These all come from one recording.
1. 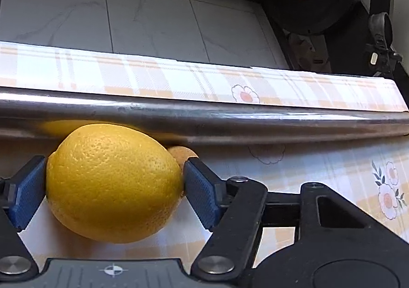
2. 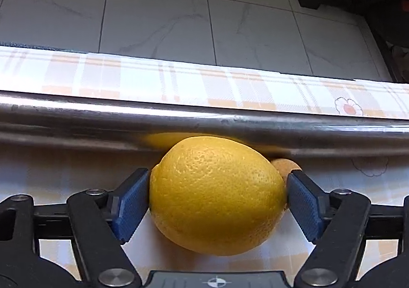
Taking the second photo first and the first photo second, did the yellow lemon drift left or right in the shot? left
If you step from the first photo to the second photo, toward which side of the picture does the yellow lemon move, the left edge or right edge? right edge
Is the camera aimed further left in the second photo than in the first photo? yes
